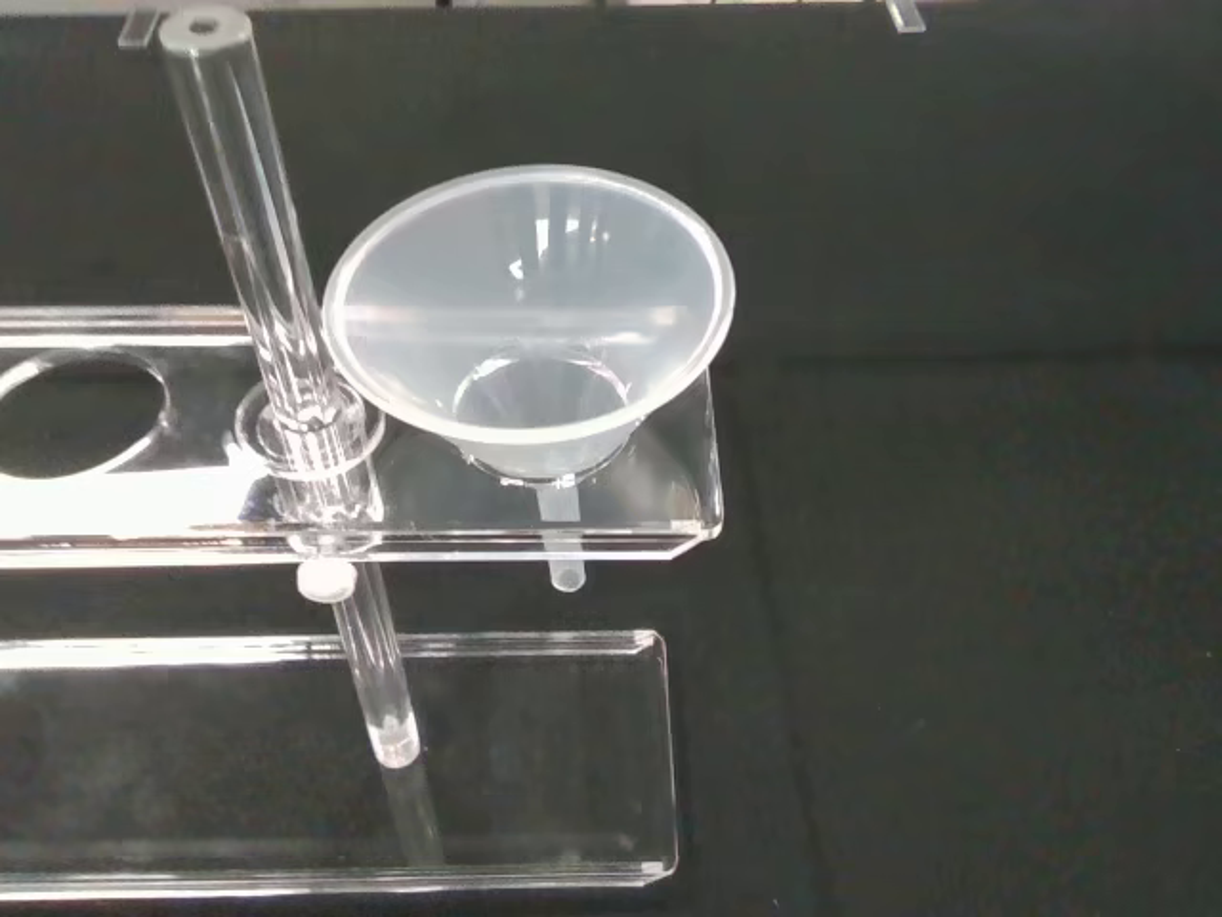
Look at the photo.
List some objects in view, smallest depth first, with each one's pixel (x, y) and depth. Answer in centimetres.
- clear glass tube: [210, 58]; 21.0 cm
- translucent plastic funnel: [527, 319]; 29.5 cm
- clear acrylic rack: [365, 755]; 42.4 cm

